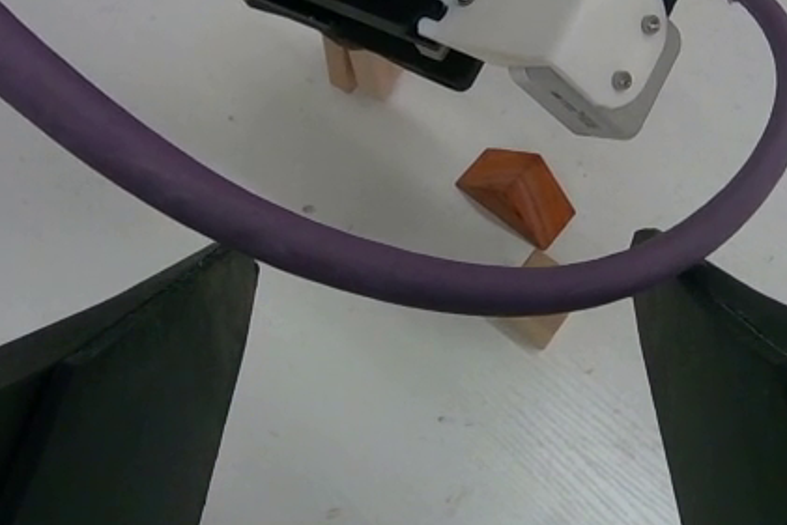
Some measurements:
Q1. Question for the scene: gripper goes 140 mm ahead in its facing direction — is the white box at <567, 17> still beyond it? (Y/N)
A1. N

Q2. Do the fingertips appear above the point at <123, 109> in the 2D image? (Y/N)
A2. N

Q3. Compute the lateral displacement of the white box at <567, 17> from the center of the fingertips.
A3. 33 mm to the right

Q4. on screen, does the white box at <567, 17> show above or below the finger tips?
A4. above

